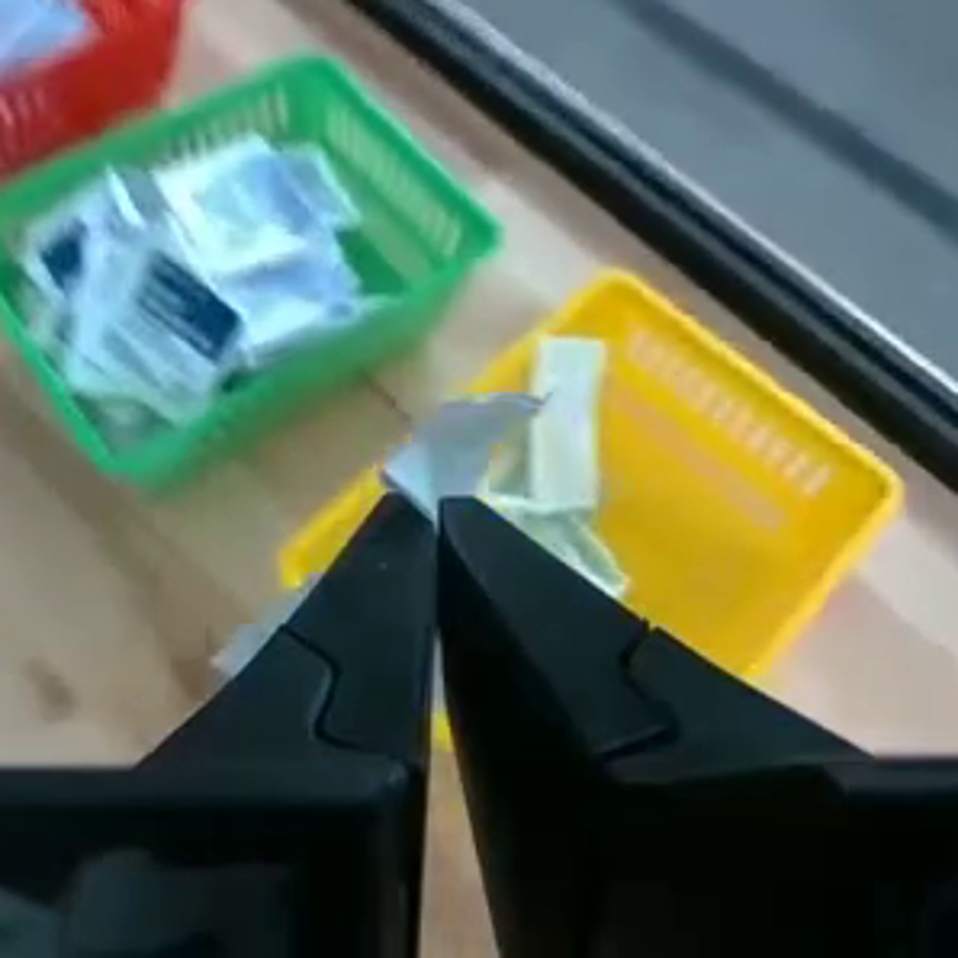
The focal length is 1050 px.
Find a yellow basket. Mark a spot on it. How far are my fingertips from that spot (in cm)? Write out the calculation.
Where the fingertips would meet: at (457, 559), depth ≈ 10.9 cm
Yellow basket: at (750, 496), depth ≈ 34.4 cm
Forward = object depth − fingertip depth = 34.4 − 10.9 = 23.5 cm
Right of the fingertips ≈ 12.0 cm
Down from the fingertips ≈ 1.9 cm
Total distance = √(forward² + right² + down²) = √(23.5² + 12.0² + 1.9²) = 26.5 cm
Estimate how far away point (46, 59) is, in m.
0.382
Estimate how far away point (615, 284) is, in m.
0.335
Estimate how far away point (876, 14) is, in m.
1.813
